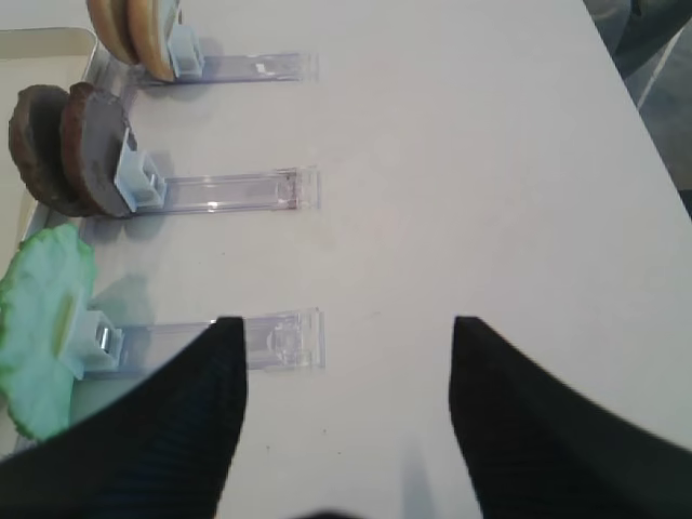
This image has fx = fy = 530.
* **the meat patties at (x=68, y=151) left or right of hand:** Left
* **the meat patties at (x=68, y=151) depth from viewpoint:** 32.3cm
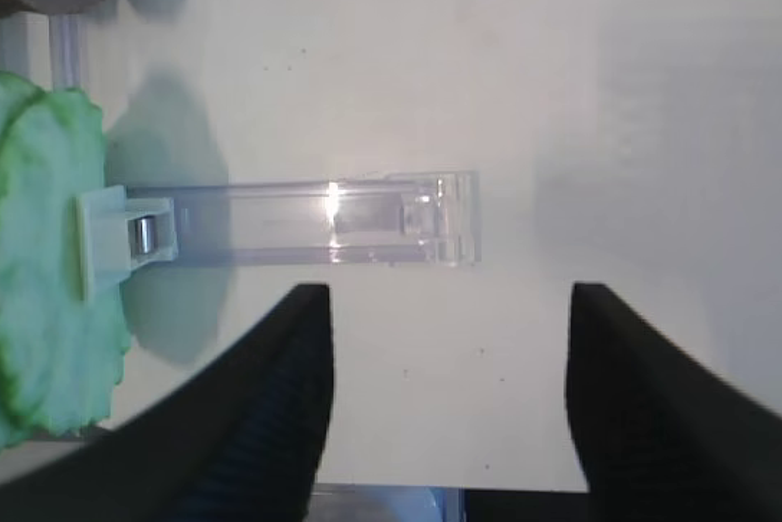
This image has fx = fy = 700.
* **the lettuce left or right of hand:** Left
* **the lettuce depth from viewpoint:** 23.1cm
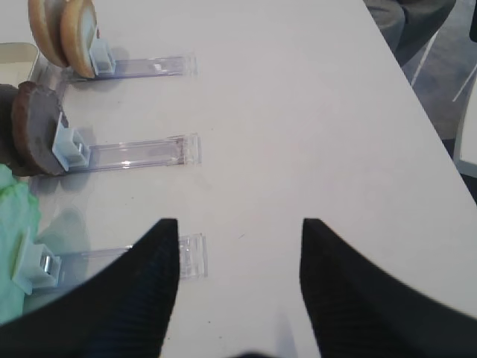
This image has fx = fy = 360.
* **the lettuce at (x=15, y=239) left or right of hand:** Left
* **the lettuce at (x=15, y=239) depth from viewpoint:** 28.3cm
